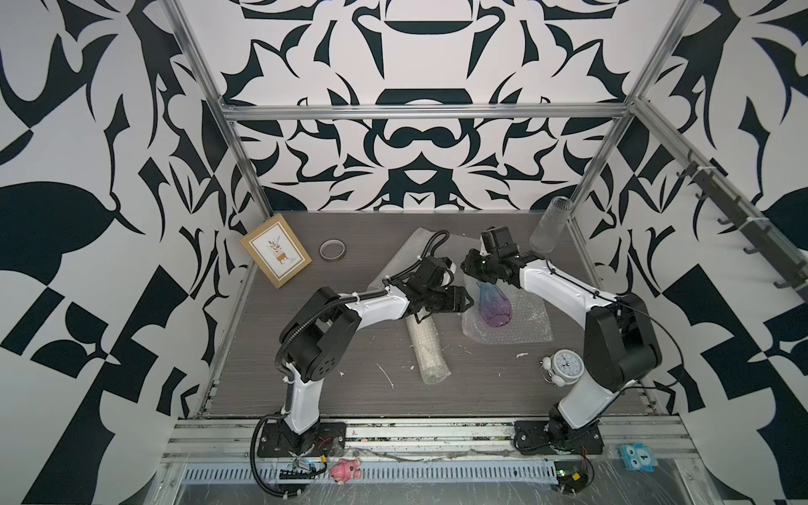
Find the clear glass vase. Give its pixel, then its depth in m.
(545, 234), 1.090 m
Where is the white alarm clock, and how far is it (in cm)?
(565, 367), 82.6 cm
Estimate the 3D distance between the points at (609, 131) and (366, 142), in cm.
77.2
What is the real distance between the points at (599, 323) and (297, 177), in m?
1.02
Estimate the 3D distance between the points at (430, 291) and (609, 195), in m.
0.72
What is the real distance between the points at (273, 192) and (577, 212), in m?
1.16
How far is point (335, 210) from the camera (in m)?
1.25
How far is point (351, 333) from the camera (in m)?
0.51
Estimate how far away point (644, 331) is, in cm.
48.7
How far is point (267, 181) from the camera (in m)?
1.15
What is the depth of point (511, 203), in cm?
125.2
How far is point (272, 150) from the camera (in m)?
1.05
